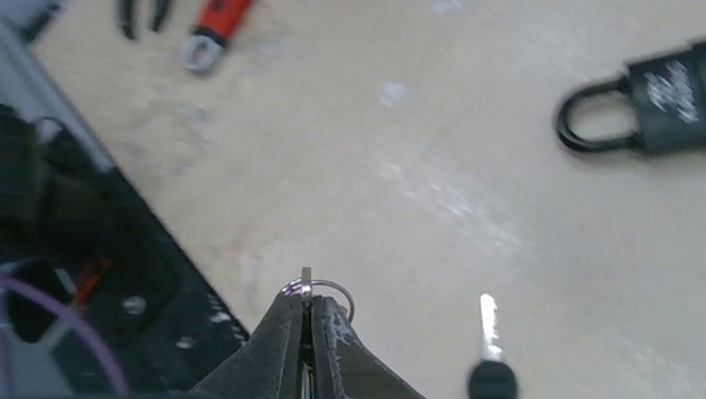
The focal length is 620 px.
Along the optical axis, the spot at pixel (626,164) is offset behind the spot at pixel (316,338) by 235 millimetres.
The distance from the camera to the spot at pixel (319,95) is 434 millimetres.
The nearer to the camera, of the spot at pixel (235,186) and the spot at pixel (195,0), is the spot at pixel (235,186).
The camera is separated from the spot at pixel (327,23) by 449 millimetres.
The spot at pixel (331,79) appears at a camera distance of 433 millimetres.
